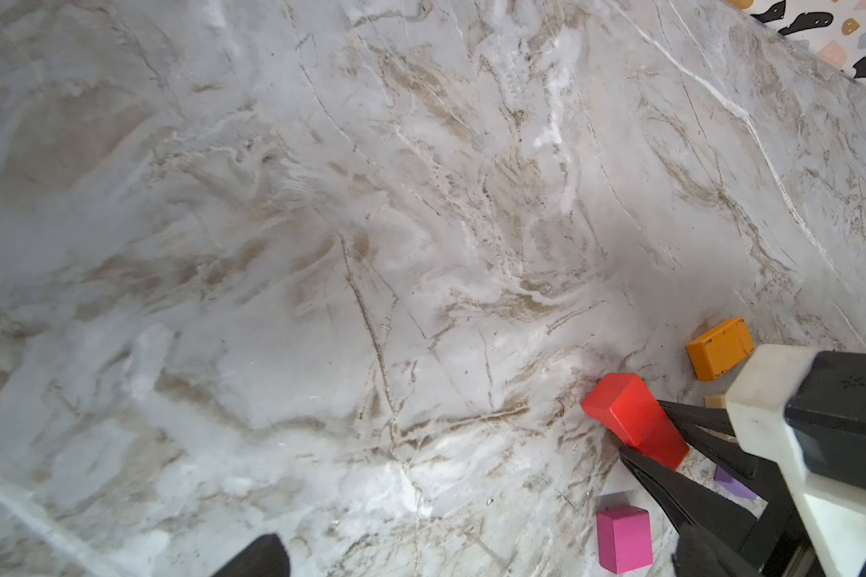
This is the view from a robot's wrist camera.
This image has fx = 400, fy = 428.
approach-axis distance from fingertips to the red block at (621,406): 12.9 cm
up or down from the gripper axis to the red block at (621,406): down
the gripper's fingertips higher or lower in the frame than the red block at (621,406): lower
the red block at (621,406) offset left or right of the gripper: 8.2 cm to the right
